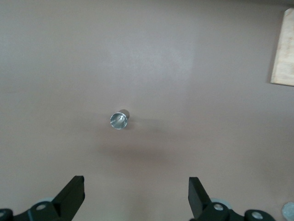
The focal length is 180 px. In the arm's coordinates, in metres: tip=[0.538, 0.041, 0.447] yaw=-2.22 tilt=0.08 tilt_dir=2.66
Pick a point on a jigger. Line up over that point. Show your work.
Jigger: at (120, 120)
Where the gripper would land: (143, 107)
Error right in the picture ≈ -0.068 m
Error up in the picture ≈ -0.020 m
Picture right, in the arm's axes = (cos(yaw), sin(yaw)) = (cos(-2.22), sin(-2.22)) = (-0.605, -0.797)
Picture up, in the arm's axes = (-sin(yaw), cos(yaw)) = (0.797, -0.605)
Move = error right × picture right + error up × picture up = -0.068 × (-0.605, -0.797) + (-0.020) × (0.797, -0.605) = (0.025, 0.066) m
New position = tip + move = (0.538, 0.041) + (0.025, 0.066) = (0.563, 0.107) m
Distance to move = √(0.025² + 0.066²) = 0.071 m
Lined up already (within 0.02 m)? 0.071 ≥ 0.02, so no
